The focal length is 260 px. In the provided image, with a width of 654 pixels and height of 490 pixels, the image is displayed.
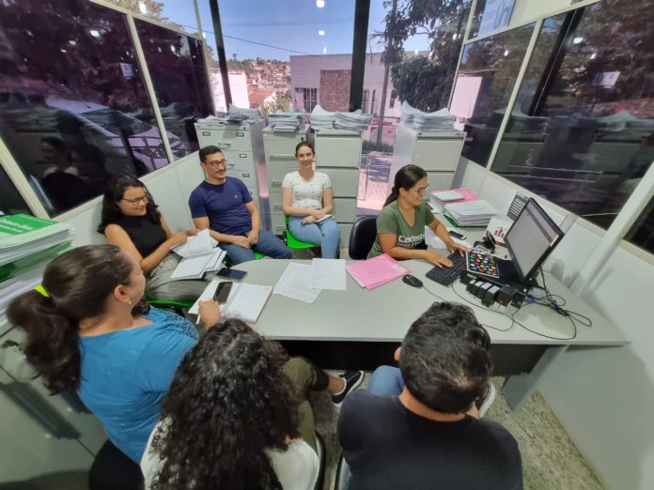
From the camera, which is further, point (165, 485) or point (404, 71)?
point (404, 71)

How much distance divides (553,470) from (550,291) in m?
0.91

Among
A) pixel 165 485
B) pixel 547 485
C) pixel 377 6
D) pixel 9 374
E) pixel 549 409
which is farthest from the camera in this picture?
pixel 377 6

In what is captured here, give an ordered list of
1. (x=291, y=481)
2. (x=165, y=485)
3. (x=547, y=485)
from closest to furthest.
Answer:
(x=165, y=485) < (x=291, y=481) < (x=547, y=485)

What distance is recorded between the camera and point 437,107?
9.89ft

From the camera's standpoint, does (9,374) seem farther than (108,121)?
No

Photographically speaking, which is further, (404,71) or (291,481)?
(404,71)

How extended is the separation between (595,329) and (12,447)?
98.5 inches

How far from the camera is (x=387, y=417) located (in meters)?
0.69

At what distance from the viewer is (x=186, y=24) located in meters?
2.49

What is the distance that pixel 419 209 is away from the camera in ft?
5.96

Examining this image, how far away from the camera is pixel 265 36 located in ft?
8.81

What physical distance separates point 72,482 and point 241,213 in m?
1.83

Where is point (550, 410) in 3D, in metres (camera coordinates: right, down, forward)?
(1.36, 1.01, 1.58)

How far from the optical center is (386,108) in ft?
9.80

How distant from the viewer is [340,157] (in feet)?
8.42

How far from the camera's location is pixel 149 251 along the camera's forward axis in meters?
1.77

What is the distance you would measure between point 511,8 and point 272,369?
3.32m

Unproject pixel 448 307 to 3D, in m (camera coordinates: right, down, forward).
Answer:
(0.39, 0.20, 0.83)

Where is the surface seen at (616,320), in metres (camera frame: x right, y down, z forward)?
(1.40, 0.36, 1.25)

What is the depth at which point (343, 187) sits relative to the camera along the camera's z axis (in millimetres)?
2717

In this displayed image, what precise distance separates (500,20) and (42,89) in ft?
11.2

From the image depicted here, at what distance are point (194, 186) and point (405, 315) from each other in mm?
2457
